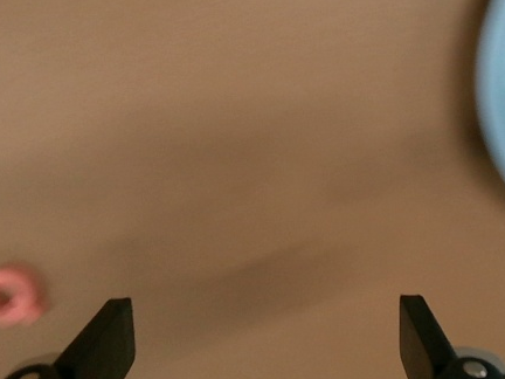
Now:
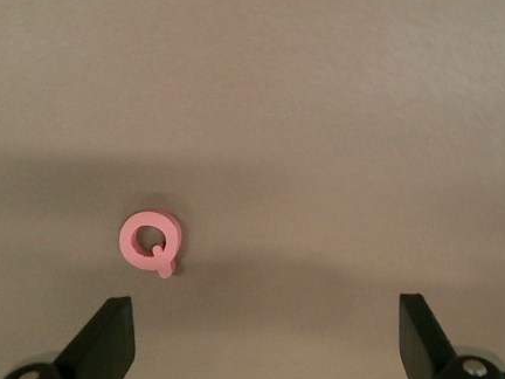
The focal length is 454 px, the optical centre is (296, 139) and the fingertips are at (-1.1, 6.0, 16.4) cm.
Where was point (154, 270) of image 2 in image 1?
[15, 323]
